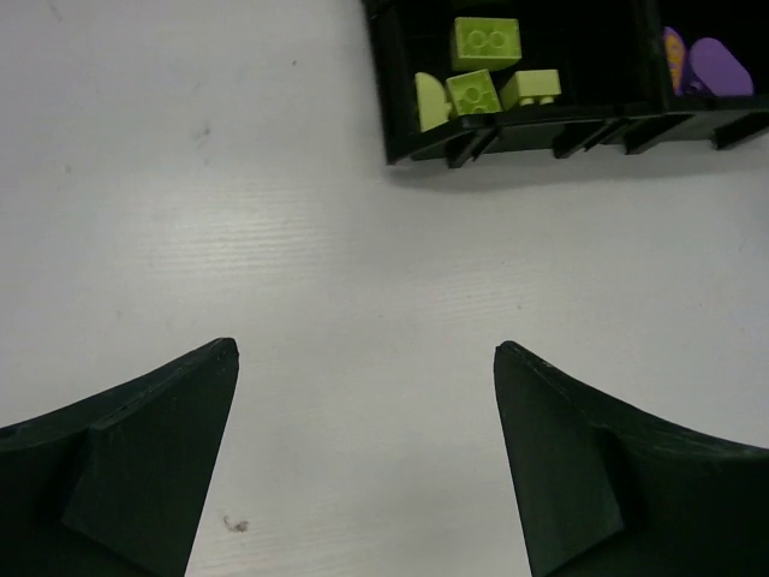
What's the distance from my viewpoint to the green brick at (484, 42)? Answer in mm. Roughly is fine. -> 346 millimeters
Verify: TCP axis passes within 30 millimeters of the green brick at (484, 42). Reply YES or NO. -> NO
